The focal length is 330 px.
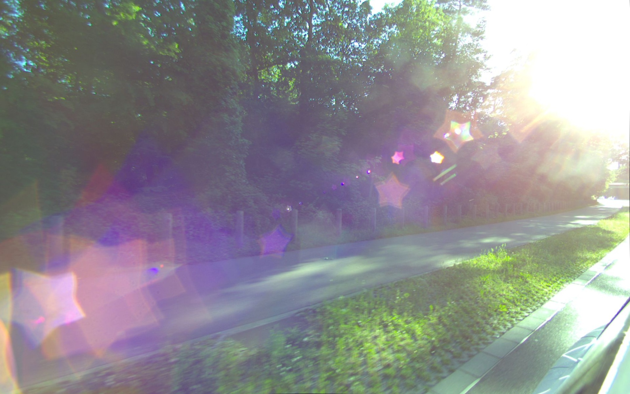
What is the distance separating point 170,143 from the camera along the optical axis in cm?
1467

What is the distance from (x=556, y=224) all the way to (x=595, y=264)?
1059 cm

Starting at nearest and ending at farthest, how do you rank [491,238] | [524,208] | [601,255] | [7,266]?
[7,266], [601,255], [491,238], [524,208]

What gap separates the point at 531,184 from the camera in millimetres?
24957

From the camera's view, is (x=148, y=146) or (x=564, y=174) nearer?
(x=148, y=146)

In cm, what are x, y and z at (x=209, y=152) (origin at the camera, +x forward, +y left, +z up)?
(950, 295, 115)

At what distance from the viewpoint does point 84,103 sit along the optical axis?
10.8m

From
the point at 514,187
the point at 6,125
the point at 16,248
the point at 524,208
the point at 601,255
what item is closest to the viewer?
the point at 16,248

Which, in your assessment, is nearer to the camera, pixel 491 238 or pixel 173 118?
pixel 491 238

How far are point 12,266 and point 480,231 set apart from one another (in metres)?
13.1

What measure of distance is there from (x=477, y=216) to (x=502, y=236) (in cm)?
528

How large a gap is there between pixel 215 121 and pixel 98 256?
4.61 meters

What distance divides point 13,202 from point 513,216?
2352 centimetres

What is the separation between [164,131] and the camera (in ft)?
43.0

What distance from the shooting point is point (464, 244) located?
9281 mm

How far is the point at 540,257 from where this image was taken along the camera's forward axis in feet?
24.4

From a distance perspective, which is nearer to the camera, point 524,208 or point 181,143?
point 181,143

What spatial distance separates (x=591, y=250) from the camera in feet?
29.1

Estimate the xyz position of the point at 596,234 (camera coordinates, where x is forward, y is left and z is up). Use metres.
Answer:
(11.69, -10.26, -1.43)

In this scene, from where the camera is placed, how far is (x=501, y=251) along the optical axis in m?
8.08

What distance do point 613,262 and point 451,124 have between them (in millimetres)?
10540

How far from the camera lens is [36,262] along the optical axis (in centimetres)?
543

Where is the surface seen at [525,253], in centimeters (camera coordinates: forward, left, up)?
(741, -488, -133)
